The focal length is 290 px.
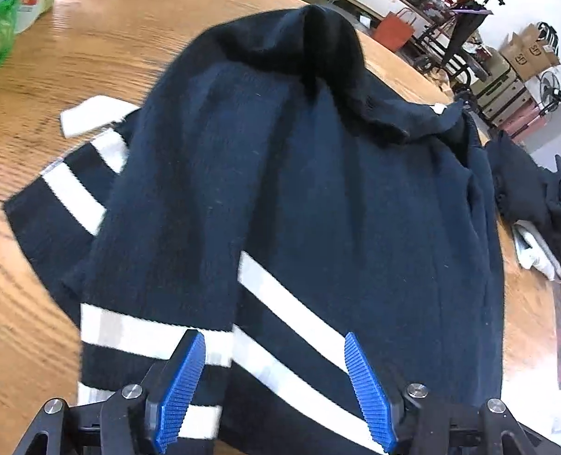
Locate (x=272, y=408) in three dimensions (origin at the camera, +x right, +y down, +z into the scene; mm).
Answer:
(-5, 124, 169)

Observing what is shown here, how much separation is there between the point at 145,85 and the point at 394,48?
202.1 cm

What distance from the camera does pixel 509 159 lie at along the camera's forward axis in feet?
1.296

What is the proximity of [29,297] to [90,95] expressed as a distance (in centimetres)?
22.1

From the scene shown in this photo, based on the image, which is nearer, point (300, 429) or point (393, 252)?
point (300, 429)

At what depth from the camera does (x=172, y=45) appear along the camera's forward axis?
323mm

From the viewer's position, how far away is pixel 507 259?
16.86 inches

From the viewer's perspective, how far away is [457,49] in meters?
1.473

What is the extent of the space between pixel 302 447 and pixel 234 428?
53 millimetres

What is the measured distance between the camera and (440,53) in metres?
1.567

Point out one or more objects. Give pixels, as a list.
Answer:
- round wooden table [1, 314]
- folded-in sleeve [149, 328]
- navy knit sweater [324, 203]

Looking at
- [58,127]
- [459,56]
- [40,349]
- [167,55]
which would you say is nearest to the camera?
[40,349]

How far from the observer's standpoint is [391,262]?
0.253 metres

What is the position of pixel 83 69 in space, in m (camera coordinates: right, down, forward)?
(-0.242, -0.211, 0.257)

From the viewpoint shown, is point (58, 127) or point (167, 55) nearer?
point (58, 127)

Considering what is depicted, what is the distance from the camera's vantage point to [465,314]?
271 mm

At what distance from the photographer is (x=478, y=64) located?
61.57 inches

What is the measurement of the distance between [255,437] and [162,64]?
0.406 meters
